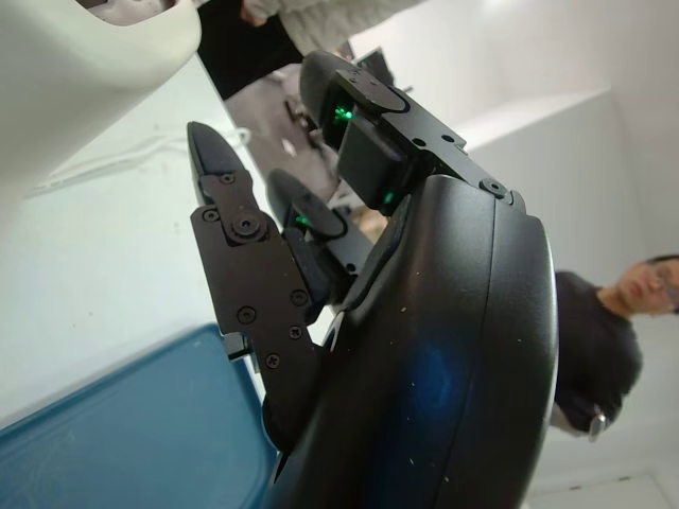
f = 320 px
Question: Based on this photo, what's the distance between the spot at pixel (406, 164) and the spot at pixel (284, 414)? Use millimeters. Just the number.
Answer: 71

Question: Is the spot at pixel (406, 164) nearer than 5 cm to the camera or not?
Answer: No.

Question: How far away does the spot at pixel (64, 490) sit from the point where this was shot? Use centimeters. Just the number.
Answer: 17.5

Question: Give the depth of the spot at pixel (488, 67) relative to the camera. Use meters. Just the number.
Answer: 2.795

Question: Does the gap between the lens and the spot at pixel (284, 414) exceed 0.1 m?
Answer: No.

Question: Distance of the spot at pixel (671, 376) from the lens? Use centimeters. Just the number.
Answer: 252.0

